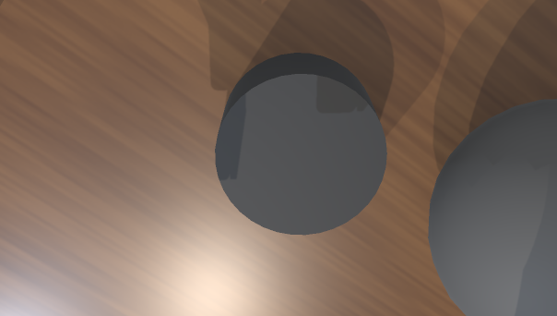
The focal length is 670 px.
Between the cap near (300, 145) and point (258, 285), the one that lies farther from the camera is point (258, 285).
The estimated depth of point (283, 54) from the camera is 7 inches.
As the crow flies, point (176, 152) to the cap near (300, 145) is 2 inches.
The distance from the camera to point (176, 152) is 8 inches.
The distance of point (346, 58) from point (366, 273) is about 3 inches.
In this image, the depth of point (139, 115) is roughly 8 inches.
In this image, the depth of point (206, 257) is roughly 8 inches.
